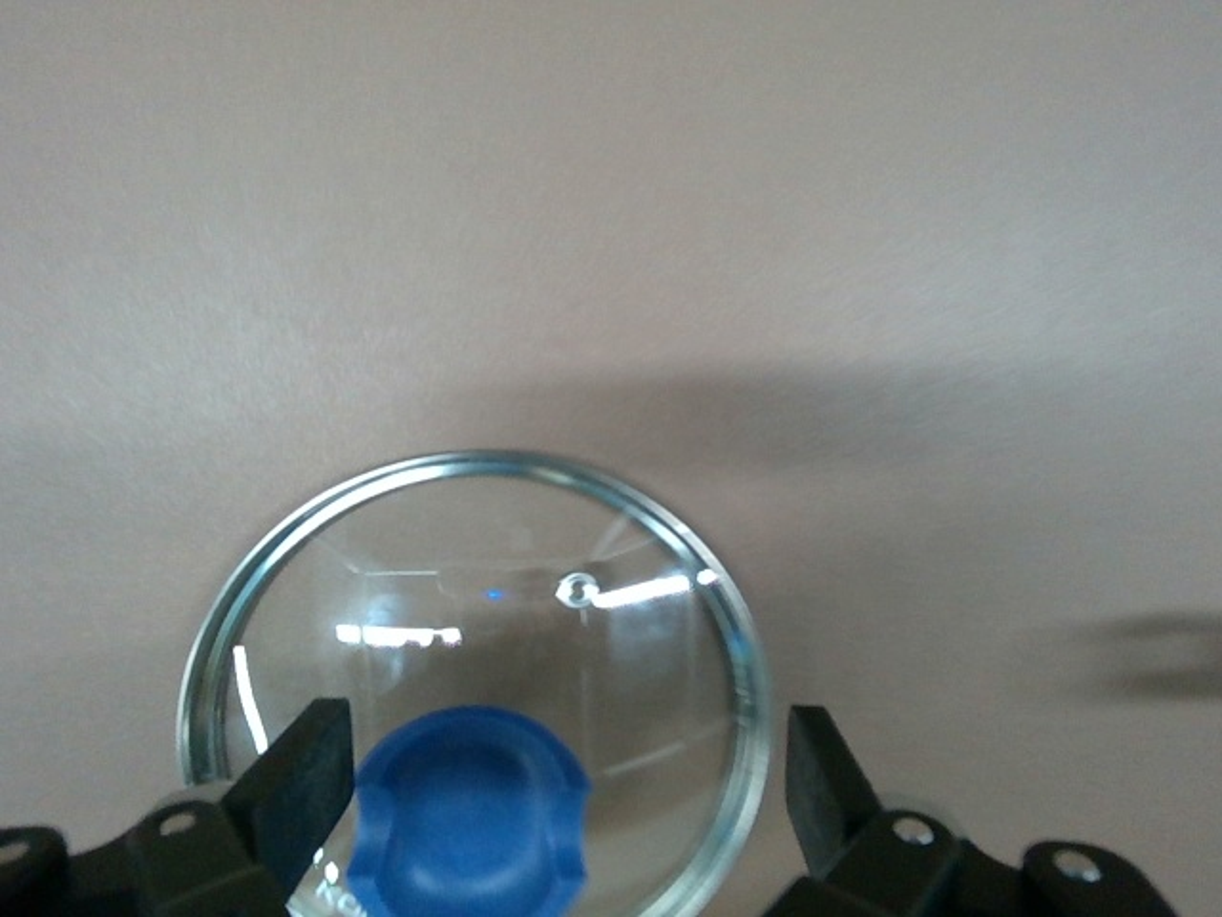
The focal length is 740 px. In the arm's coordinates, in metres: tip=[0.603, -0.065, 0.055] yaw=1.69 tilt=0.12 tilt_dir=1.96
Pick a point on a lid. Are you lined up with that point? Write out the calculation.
Lid: at (480, 648)
Spot straight below the gripper: (561, 660)
Error right in the image: about -0.025 m
Error up in the image: about 0.005 m
Image right, in the arm's axes = (cos(yaw), sin(yaw)) = (cos(1.69), sin(1.69)) = (-0.119, 0.993)
Image up, in the arm's axes = (-sin(yaw), cos(yaw)) = (-0.993, -0.119)
Move = error right * image right + error up * image up = -0.025 * (-0.119, 0.993) + 0.005 * (-0.993, -0.119) = (-0.002, -0.025) m
Target = tip + move = (0.603, -0.065) + (-0.002, -0.025) = (0.601, -0.090) m
Distance to move = sqrt((-0.002)^2 + (-0.025)^2) = 0.025 m
Lined up (within 0.02 m)? 0.025 >= 0.02, so no
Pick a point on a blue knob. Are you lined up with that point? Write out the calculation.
Blue knob: at (468, 812)
Spot straight below the gripper: (561, 660)
Error right in the image: about -0.024 m
Error up in the image: about -0.019 m
Image right, in the arm's axes = (cos(yaw), sin(yaw)) = (cos(1.69), sin(1.69)) = (-0.119, 0.993)
Image up, in the arm's axes = (-sin(yaw), cos(yaw)) = (-0.993, -0.119)
Move = error right * image right + error up * image up = -0.024 * (-0.119, 0.993) + (-0.019) * (-0.993, -0.119) = (0.022, -0.022) m
Target = tip + move = (0.603, -0.065) + (0.022, -0.022) = (0.625, -0.087) m
Distance to move = sqrt(0.022^2 + (-0.022)^2) = 0.031 m
Lined up (within 0.02 m)? 0.031 >= 0.02, so no
